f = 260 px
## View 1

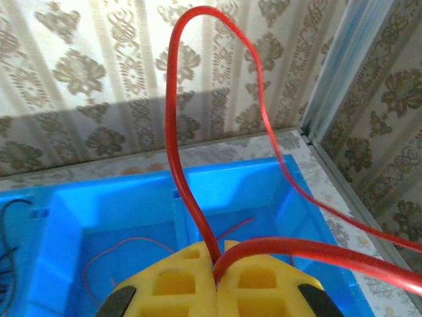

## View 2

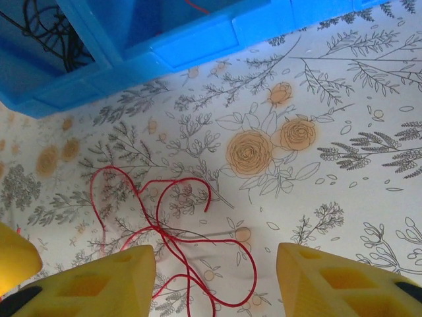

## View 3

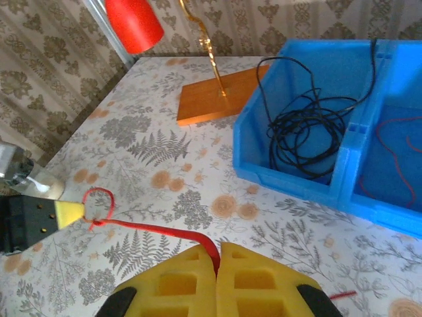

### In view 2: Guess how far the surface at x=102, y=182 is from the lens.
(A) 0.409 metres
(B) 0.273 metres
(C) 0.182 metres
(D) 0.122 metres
B

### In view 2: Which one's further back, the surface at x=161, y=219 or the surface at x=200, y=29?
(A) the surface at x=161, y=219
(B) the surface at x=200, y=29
A

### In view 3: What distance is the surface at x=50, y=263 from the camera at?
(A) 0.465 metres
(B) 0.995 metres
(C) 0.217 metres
A

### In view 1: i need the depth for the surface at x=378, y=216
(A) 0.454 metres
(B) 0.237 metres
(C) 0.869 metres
A

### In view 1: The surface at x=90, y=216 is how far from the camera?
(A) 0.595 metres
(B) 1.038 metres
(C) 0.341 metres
C

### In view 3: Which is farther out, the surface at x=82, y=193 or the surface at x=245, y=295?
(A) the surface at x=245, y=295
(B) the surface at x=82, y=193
B

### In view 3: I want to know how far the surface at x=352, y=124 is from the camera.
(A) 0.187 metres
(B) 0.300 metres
B

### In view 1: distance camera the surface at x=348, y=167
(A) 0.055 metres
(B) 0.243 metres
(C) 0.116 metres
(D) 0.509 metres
D

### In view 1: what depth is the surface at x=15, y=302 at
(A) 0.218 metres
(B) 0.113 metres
A

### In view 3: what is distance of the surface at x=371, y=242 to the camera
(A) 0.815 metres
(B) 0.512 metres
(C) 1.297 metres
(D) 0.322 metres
D

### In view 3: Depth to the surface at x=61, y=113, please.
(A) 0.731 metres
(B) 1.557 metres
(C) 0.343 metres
A

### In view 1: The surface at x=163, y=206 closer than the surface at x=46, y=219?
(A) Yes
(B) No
B

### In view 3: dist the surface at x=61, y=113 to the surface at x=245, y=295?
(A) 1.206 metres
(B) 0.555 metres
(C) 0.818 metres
C

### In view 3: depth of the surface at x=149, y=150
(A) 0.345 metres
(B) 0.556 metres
B

